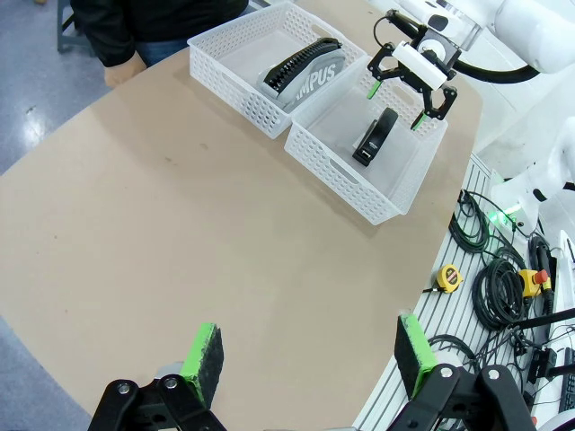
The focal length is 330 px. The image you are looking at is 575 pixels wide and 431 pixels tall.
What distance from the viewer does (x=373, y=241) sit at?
49.5cm

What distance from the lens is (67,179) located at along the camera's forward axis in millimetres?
374

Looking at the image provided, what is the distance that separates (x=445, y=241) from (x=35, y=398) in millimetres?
1500

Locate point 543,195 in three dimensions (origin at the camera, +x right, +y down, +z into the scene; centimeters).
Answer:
(73.0, -6.8, 71.9)

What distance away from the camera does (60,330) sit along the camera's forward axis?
0.304 m

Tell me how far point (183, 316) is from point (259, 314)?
0.094 m

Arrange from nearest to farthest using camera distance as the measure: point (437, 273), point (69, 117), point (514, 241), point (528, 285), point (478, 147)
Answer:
point (437, 273), point (528, 285), point (514, 241), point (69, 117), point (478, 147)

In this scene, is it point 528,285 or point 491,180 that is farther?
point 491,180

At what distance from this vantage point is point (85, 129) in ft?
1.338

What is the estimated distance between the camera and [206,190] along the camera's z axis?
1.434 ft

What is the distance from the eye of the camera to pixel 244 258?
41.9 cm

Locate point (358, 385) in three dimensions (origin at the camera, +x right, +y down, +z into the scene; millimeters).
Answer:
(97, 229, 399)

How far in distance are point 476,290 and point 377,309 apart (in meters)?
0.436

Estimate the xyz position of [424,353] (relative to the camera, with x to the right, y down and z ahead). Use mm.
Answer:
(52, 50, 107)

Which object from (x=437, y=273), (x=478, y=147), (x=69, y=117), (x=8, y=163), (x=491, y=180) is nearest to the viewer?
(x=437, y=273)

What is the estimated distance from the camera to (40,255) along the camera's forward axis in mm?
326

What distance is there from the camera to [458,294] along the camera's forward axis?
702 mm

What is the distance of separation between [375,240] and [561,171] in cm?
65.5

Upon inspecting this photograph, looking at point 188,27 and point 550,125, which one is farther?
point 550,125

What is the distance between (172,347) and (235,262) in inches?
5.29

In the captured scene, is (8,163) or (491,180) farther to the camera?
(8,163)

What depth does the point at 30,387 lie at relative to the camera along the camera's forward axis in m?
0.835

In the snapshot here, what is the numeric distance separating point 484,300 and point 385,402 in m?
0.383
